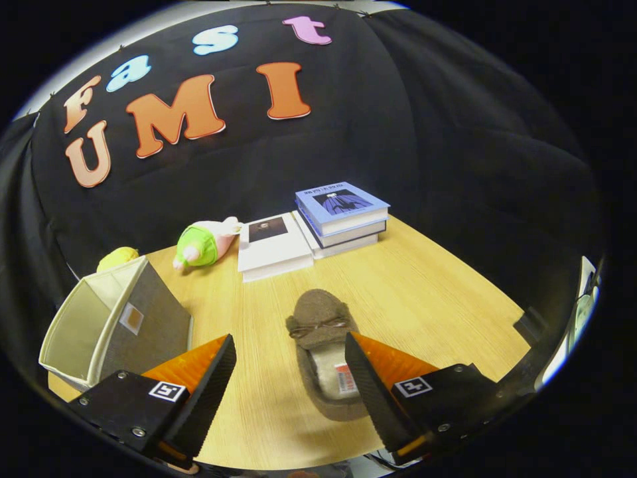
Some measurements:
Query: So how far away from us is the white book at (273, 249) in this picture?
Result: 49.0 cm or so.
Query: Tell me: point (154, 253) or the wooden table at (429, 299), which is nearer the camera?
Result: Going with the wooden table at (429, 299).
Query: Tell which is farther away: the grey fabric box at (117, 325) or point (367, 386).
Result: the grey fabric box at (117, 325)
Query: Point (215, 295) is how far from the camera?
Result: It's roughly 40.5 cm from the lens.
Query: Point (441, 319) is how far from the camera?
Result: About 28.4 cm.
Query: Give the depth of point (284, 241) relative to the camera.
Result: 51.5 cm or so.
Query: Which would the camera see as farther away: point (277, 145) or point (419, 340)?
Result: Farther: point (277, 145)
